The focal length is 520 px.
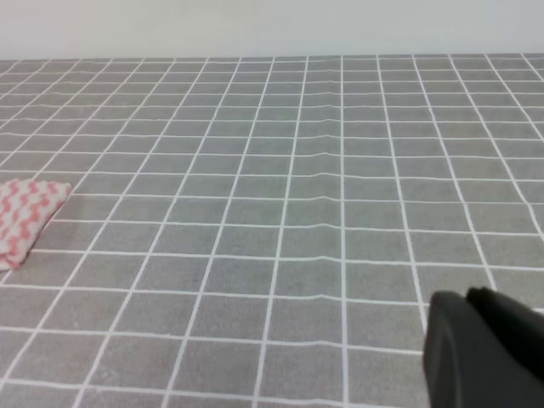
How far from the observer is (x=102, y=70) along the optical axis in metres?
0.678

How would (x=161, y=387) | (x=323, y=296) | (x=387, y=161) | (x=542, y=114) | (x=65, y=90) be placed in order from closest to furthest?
1. (x=161, y=387)
2. (x=323, y=296)
3. (x=387, y=161)
4. (x=542, y=114)
5. (x=65, y=90)

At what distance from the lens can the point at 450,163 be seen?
437mm

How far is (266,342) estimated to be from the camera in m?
0.288

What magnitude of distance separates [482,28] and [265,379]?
1.823 ft

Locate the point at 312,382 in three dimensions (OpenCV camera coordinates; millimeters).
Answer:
(25, 83, 265)

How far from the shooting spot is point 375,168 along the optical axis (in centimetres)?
43.7

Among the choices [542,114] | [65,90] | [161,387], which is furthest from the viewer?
[65,90]

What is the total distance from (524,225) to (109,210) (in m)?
0.304

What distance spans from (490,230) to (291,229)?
0.447 feet

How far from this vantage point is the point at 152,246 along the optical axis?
362 mm

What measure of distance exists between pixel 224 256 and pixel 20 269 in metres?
0.137

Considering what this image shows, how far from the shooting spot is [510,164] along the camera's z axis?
43.1 centimetres

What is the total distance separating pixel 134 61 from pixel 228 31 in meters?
0.135

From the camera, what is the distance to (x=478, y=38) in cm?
64.6

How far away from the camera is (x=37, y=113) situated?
22.53 inches

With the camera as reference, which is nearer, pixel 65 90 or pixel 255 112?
pixel 255 112

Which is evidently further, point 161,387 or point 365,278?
point 365,278

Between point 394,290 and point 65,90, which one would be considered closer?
point 394,290

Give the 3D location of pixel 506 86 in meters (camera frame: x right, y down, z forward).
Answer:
(0.265, -0.145, 0.568)

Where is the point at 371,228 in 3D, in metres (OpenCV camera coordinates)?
(0.078, 0.007, 0.368)

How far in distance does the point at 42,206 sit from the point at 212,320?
184mm

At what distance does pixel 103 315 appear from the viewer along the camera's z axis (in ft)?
1.018
